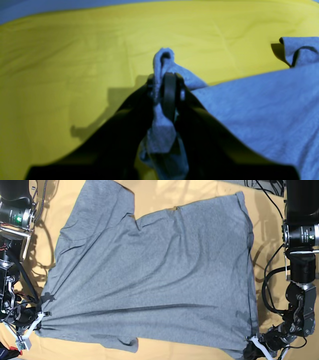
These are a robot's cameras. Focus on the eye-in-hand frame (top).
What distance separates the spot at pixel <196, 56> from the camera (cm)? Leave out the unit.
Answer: 27.9
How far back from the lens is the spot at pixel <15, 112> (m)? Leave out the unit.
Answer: 0.223
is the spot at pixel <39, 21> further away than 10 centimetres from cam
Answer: Yes.
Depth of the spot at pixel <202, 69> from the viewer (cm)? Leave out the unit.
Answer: 26.8
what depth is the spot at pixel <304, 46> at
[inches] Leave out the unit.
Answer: 10.3
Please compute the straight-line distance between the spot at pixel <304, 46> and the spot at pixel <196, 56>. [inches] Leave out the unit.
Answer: 8.4
